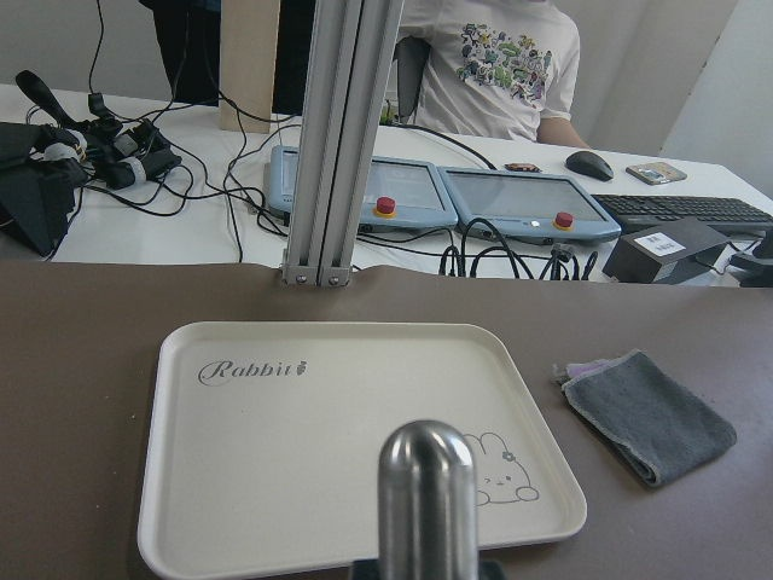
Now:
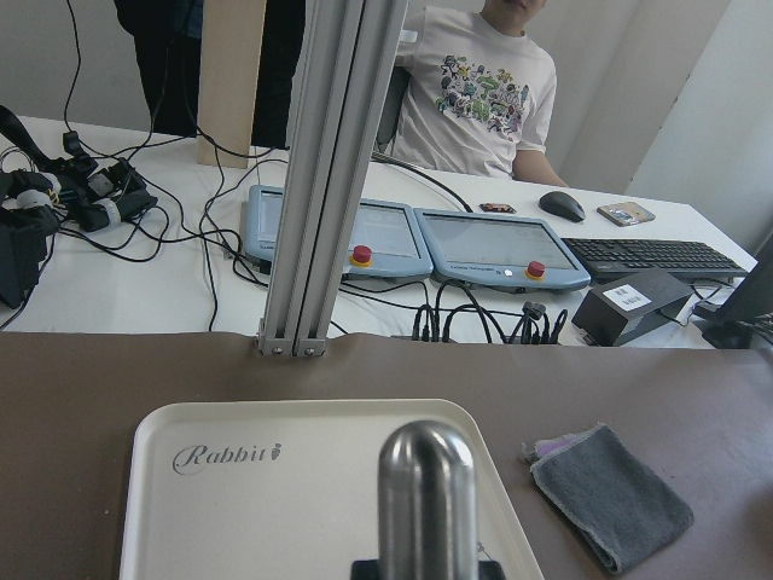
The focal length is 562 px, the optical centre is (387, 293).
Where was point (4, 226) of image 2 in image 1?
[32, 172]
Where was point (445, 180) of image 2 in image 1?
[467, 142]
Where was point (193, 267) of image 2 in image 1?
[218, 221]
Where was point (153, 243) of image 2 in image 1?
[179, 199]
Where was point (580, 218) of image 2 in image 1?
[608, 176]
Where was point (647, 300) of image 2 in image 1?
[681, 246]
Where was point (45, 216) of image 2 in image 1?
[72, 169]
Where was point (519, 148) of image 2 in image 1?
[543, 115]
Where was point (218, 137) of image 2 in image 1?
[239, 100]
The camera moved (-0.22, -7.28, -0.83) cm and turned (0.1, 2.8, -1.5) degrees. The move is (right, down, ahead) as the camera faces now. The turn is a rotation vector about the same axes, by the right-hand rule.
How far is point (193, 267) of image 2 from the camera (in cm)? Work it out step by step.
In image 1: (218, 221)
Lens distortion: small
Corrected for the turn = (218, 221) rotated by (-0.1, -2.8, 1.5) degrees = (190, 216)
Parallax in y = 216 − 267 = -51 px
Pixels from centre = 216 − 293 = -77 px
Depth = (focal length × move down − pixels from centre × move ahead) ÷ parallax = (562 × (-7.28) − (-77) × (-0.83)) ÷ (-51) = (-4091.36 − 63.91) ÷ (-51) = -4155.27 ÷ (-51) = 81.5 cm
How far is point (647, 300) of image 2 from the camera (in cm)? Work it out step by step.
In image 1: (681, 246)
Lens distortion: small
Corrected for the turn = (681, 246) rotated by (-0.1, -2.8, 1.5) degrees = (648, 255)
Parallax in y = 255 − 300 = -45 px
Pixels from centre = 255 − 293 = -38 px
Depth = (focal length × move down − pixels from centre × move ahead) ÷ parallax = (562 × (-7.28) − (-38) × (-0.83)) ÷ (-45) = (-4091.36 − 31.54) ÷ (-45) = -4122.9 ÷ (-45) = 91.6 cm
